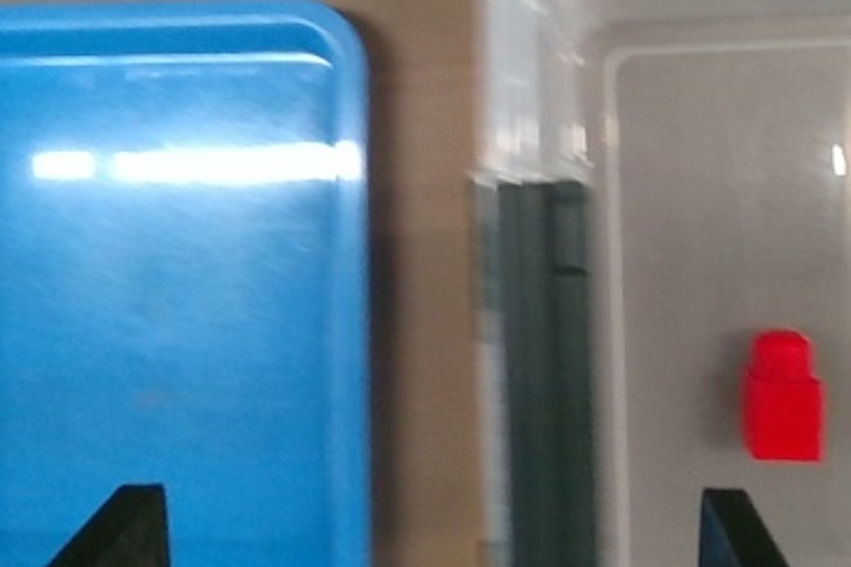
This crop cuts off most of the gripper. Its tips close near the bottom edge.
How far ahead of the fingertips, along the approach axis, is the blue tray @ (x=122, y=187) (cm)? 32.3
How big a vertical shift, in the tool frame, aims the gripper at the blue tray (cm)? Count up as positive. 4.0
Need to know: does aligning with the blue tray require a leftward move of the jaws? yep
